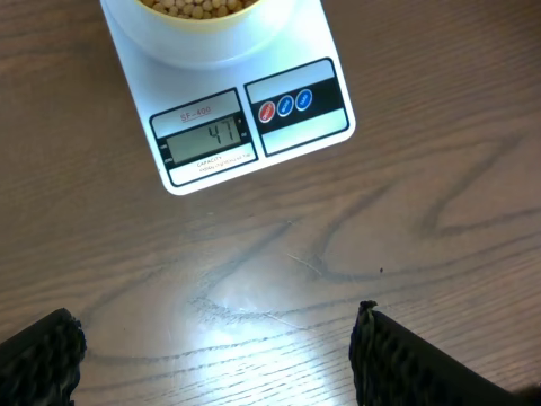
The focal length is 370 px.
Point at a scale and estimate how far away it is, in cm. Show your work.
Position in the image: (244, 108)
Edges: (134, 100), (330, 35)
Size in pixels = sqrt((330 - 134)**2 + (100 - 35)**2) = 206 px
Physical size ~ 14.9 cm
Distance from the camera = focal length * physical size / size in pixels = 370 * 14.9 / 206 = 26.8 cm
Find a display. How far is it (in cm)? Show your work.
Position in the image: (216, 135)
Edges: (170, 151), (237, 129)
Size in pixels = sqrt((237 - 170)**2 + (151 - 129)**2) = 71 px
Physical size ~ 5.1 cm
Distance from the camera = focal length * physical size / size in pixels = 370 * 5.1 / 71 = 26.6 cm
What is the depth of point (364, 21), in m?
0.29
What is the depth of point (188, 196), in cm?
28.9
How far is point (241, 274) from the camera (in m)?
0.29
